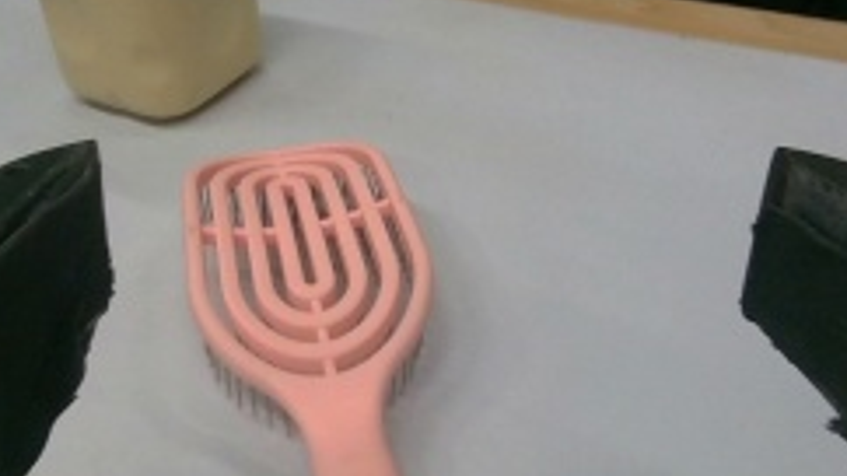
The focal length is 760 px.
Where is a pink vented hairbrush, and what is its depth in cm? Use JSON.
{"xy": [309, 271], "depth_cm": 23.2}
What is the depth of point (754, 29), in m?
0.45
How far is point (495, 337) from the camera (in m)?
0.24
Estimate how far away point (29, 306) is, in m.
0.08
